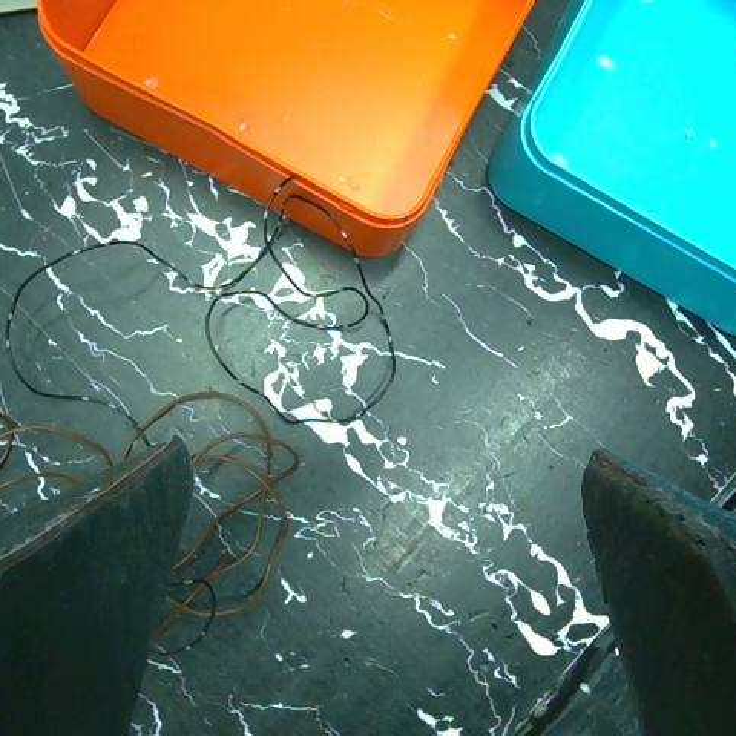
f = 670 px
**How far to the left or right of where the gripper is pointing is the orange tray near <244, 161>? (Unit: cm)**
6.3cm left.

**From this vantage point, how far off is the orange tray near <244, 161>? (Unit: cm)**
Approx. 29.3cm.

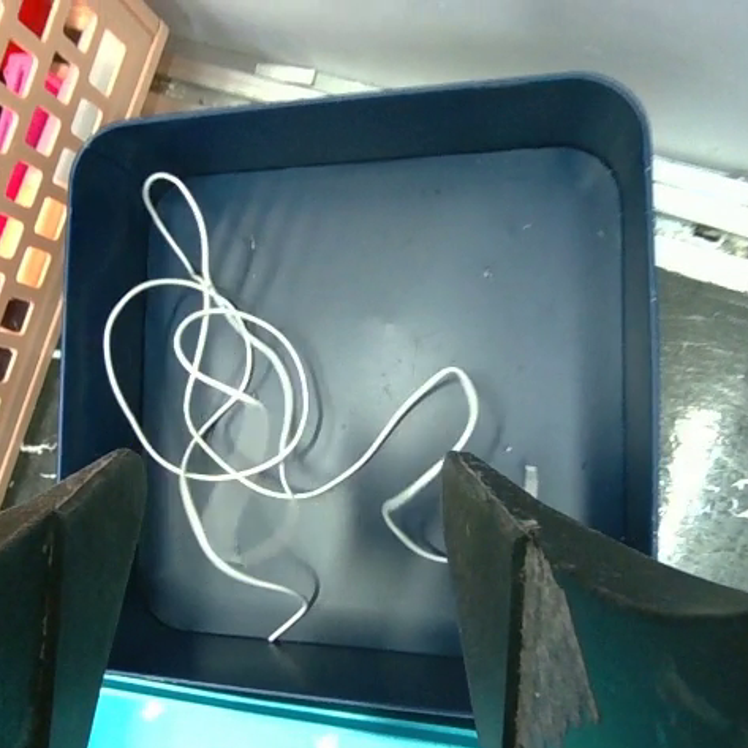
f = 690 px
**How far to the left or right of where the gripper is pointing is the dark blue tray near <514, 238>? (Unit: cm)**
7.8cm right.

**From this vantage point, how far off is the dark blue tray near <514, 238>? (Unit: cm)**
Approx. 24.7cm.

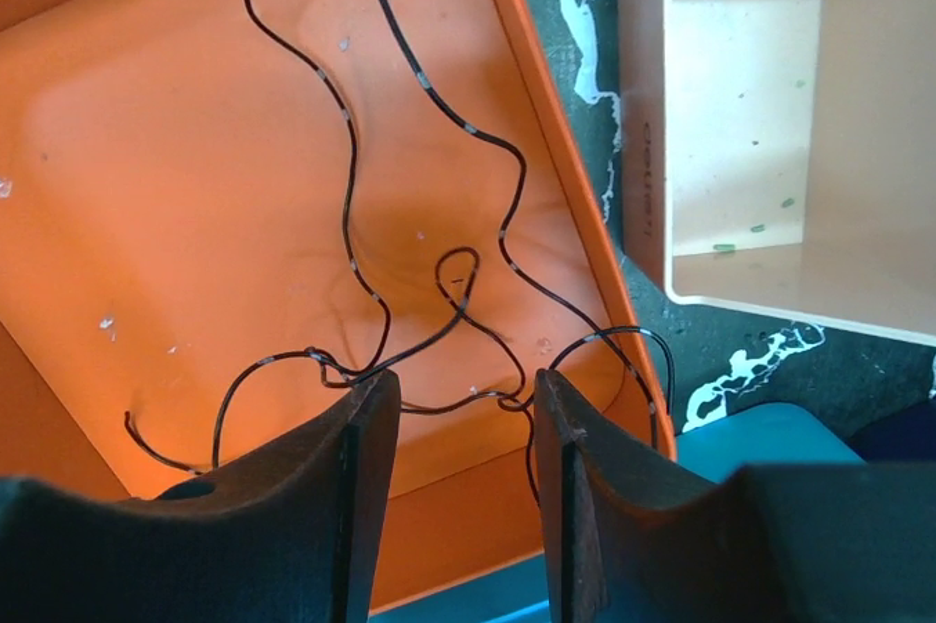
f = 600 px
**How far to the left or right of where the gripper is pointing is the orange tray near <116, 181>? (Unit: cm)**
10.5cm left.

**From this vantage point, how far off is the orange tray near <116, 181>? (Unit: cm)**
Approx. 17.9cm.

